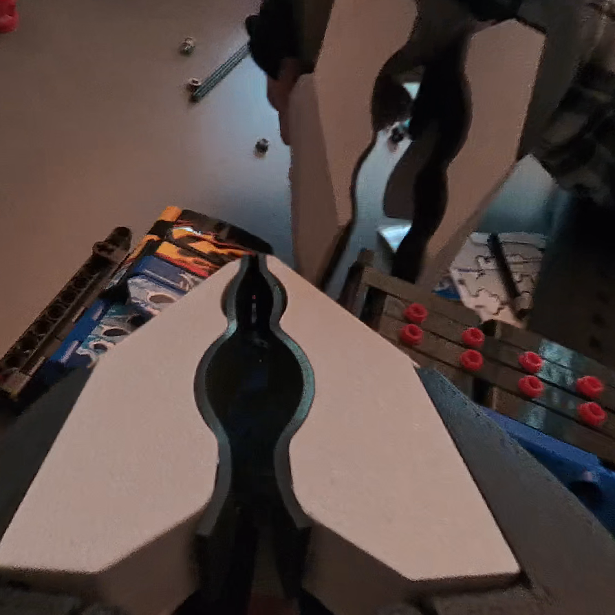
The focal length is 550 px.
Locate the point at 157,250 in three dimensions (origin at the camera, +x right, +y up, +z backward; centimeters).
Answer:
(-4.7, 1.7, -16.4)

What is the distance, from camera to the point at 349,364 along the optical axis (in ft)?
0.320

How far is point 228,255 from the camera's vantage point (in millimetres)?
172

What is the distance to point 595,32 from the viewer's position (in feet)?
0.934

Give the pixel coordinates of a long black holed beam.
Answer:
(39, 347)

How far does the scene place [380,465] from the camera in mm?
78

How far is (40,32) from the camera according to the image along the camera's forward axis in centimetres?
30.5

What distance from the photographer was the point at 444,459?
0.080 m

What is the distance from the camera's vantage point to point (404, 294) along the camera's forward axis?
0.152 meters

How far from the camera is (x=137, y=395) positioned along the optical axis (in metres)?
0.087
